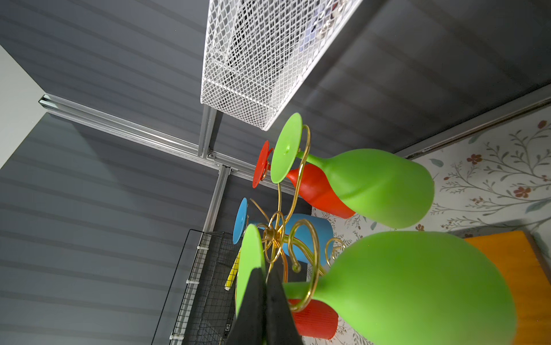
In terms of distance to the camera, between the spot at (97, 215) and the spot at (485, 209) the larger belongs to the spot at (97, 215).
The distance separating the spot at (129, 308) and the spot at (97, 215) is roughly 0.258 m.
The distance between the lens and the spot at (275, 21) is 0.239 m.
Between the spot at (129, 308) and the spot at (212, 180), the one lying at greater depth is the spot at (212, 180).
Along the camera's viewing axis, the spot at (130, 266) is 0.545 m out.
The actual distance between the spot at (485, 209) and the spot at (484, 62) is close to 0.208 m.
